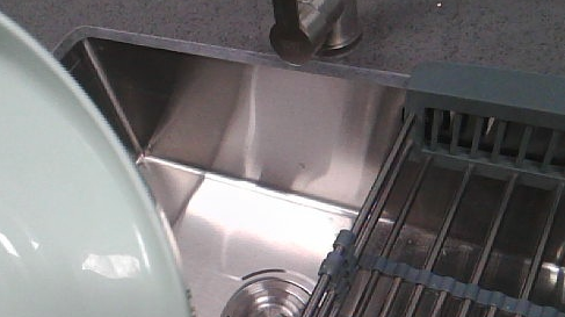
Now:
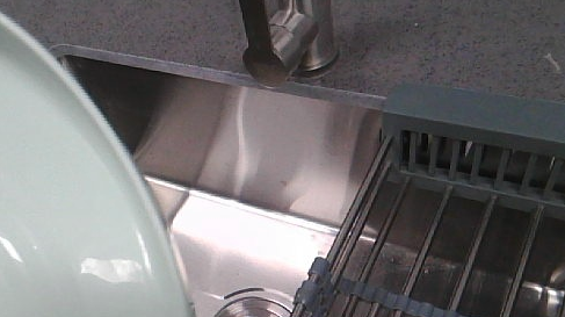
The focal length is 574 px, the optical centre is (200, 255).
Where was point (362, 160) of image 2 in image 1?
[381, 141]
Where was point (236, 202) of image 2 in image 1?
[253, 185]
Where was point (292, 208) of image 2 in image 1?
[310, 191]
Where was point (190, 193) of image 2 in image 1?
[206, 176]
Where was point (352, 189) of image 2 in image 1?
[370, 171]
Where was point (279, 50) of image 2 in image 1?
[305, 27]
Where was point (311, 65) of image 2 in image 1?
[335, 44]
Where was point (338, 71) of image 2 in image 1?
[361, 50]
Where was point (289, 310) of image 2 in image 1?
[308, 289]
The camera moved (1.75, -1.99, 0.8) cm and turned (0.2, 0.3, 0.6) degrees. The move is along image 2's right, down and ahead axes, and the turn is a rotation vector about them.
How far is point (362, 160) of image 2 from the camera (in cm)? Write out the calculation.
In image 1: (381, 141)
Lens distortion: small
Without the rotation = (381, 141) rotated by (-0.2, -0.3, -0.6) degrees = (376, 141)
Disparity in y = 141 − 160 = -19 px
Pixels from centre = 141 − 255 = -114 px
Depth = (focal length × move down − pixels from centre × move ahead) ÷ disparity = (574 × (-1.99) − (-114) × 0.8) ÷ (-19) = (-1142.26 − (-91.2)) ÷ (-19) = -1051.06 ÷ (-19) = 55.3 cm
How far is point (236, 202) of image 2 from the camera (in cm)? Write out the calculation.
In image 1: (253, 185)
Lens distortion: small
Without the rotation = (253, 185) rotated by (-0.2, -0.3, -0.6) degrees = (249, 187)
Disparity in y = 187 − 202 = -15 px
Pixels from centre = 187 − 255 = -68 px
Depth = (focal length × move down − pixels from centre × move ahead) ÷ disparity = (574 × (-1.99) − (-68) × 0.8) ÷ (-15) = (-1142.26 − (-54.4)) ÷ (-15) = -1087.86 ÷ (-15) = 72.5 cm
